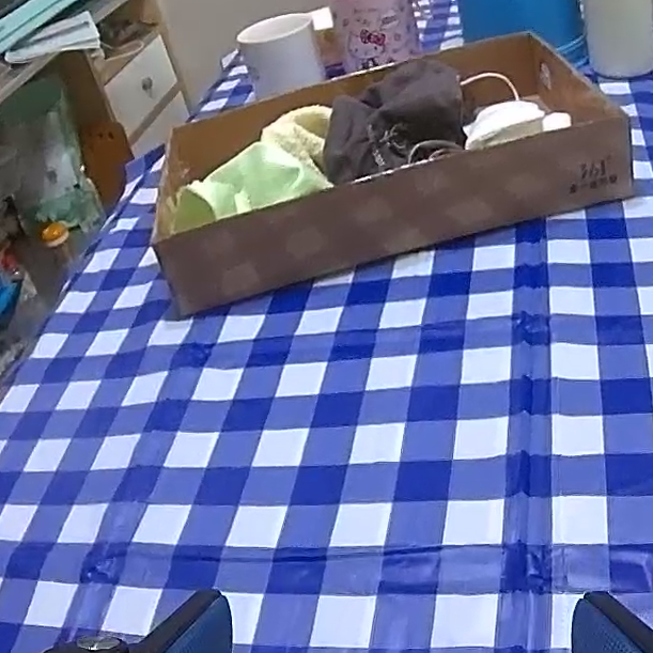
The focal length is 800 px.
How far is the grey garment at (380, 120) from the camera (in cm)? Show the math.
Physical size ≈ 10.6 cm
Endpoints: (327, 137), (462, 95)
Size in the image = √((462 - 327)² + (137 - 95)²) = 141 px
Depth = focal length × physical size / size in the image = 800 × 10.6 / 141 = 60.1 cm
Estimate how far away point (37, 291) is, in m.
1.229
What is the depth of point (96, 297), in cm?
60.6
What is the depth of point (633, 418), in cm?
40.7
